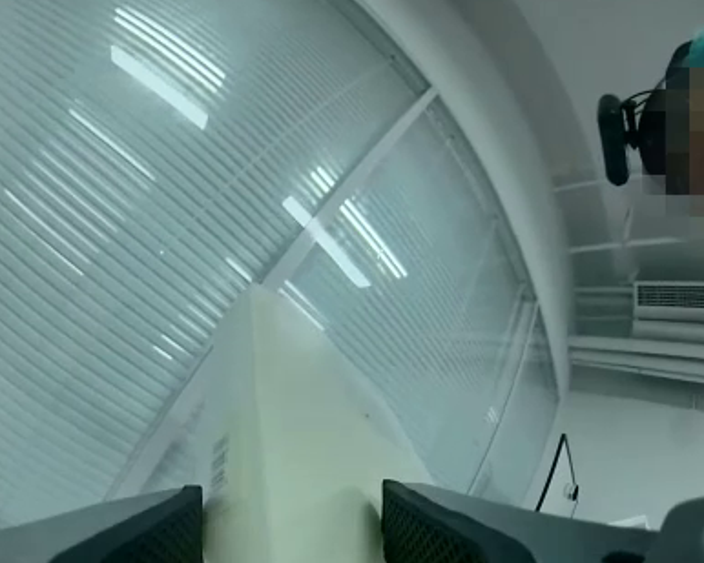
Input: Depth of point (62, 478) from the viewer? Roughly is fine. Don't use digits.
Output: Twenty centimetres
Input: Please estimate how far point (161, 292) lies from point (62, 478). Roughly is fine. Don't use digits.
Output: Thirty-five centimetres
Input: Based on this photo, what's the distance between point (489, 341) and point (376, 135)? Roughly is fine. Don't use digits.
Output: Seventy-nine centimetres
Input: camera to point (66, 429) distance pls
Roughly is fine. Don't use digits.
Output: Twenty-two centimetres
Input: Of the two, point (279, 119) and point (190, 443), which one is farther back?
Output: Point (279, 119)
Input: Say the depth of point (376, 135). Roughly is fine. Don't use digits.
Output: Seventy-three centimetres
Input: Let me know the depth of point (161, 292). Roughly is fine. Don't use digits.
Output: Thirty-six centimetres
